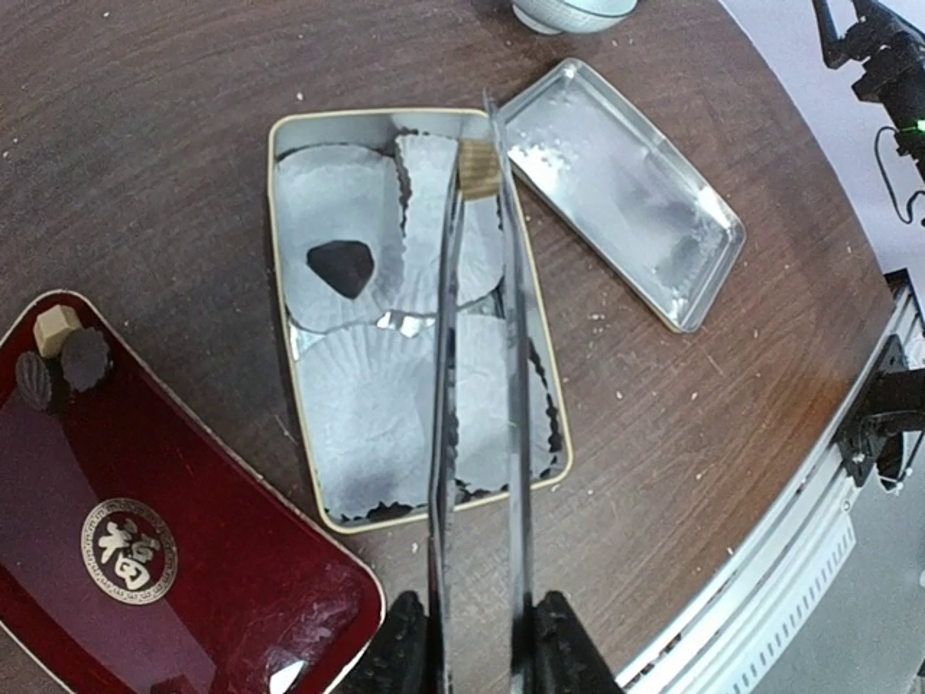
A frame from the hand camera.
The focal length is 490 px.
Quick sanity check: is the box seen at (362, 391) closer than 10 cm to the end effector tips?
=> no
Looking at the image, does the paper cup seen at (325, 203) sit to the right of the end effector?
=> no
Quick one: fingertip distance to the red tray seen at (246, 579)?
=> It's 16.9 cm.
How do I get my jaws over to the pale cube seen at (55, 330)? Need all three directions.
=> 20.3 cm left, 2.8 cm up and 9.9 cm forward from the fingertips.
How far in front of the tool tip does the paper cup seen at (325, 203) sit along the gripper's pointing direction, ignoring sideways offset?
=> About 19.1 cm along the axis.
